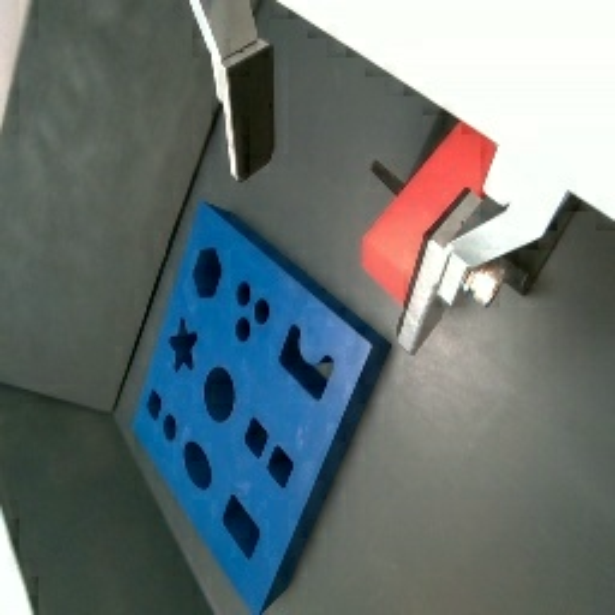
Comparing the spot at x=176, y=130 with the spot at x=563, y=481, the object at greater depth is the spot at x=176, y=130.
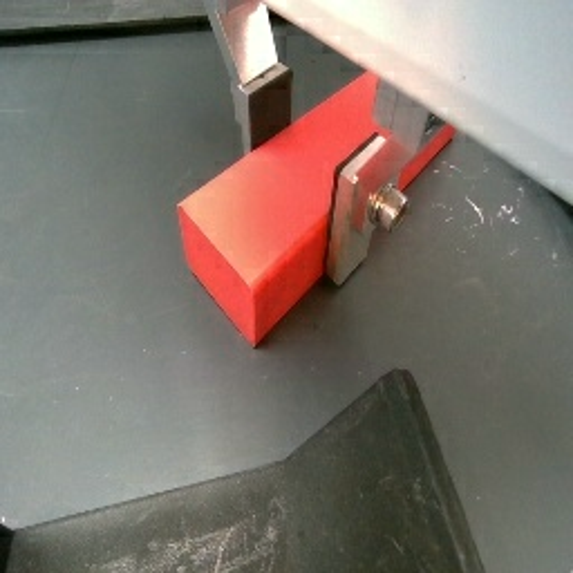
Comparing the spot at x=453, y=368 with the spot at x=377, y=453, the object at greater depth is the spot at x=453, y=368.
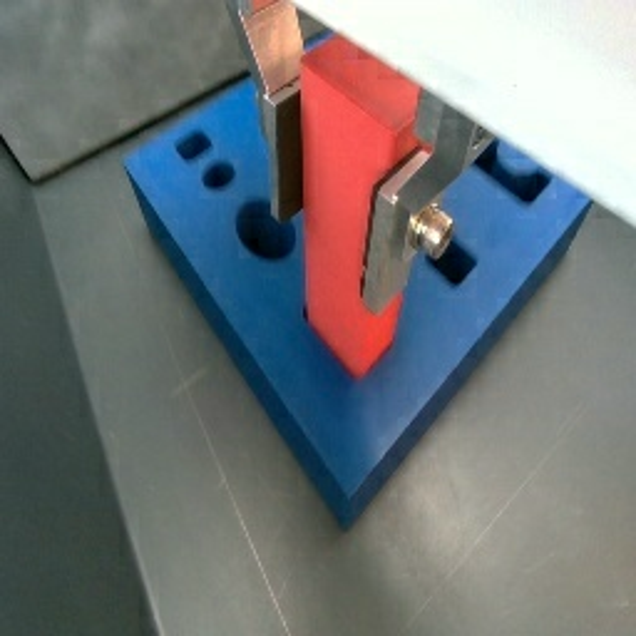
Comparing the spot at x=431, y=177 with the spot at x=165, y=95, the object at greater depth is the spot at x=165, y=95.
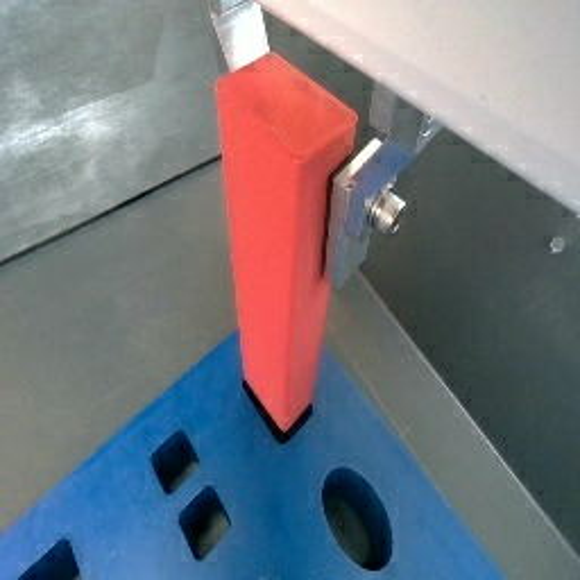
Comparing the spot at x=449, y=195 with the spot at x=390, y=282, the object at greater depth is the spot at x=390, y=282.
